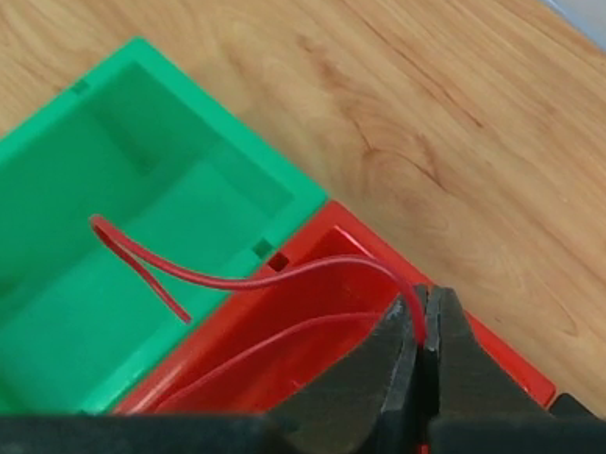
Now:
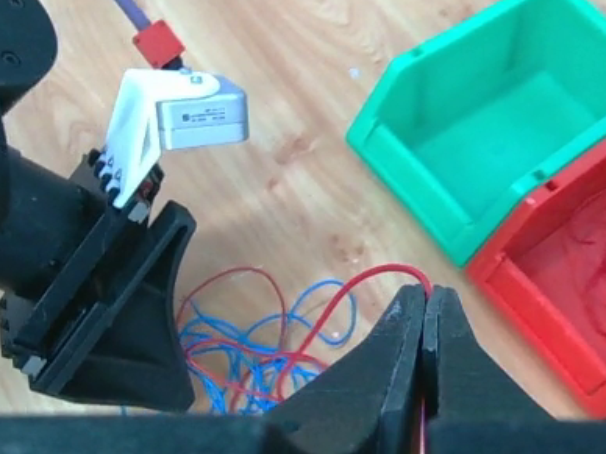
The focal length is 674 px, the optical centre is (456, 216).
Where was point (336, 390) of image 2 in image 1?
on the gripper
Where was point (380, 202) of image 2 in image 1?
out of view
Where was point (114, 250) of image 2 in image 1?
moved
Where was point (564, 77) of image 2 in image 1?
[222, 172]
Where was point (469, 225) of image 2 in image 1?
out of view
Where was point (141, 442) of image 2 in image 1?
on the gripper
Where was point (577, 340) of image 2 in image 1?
out of view
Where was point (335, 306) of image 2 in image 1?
out of view
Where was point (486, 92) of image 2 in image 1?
[112, 214]
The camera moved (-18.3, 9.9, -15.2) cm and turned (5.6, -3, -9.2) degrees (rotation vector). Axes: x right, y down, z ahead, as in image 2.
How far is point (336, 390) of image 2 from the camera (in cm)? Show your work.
Match in image 1: it moves with the camera, so can't triangulate
Estimated depth: about 8.7 cm
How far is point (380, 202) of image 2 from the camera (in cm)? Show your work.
Match in image 1: out of view, so can't triangulate
Estimated depth: about 46.1 cm
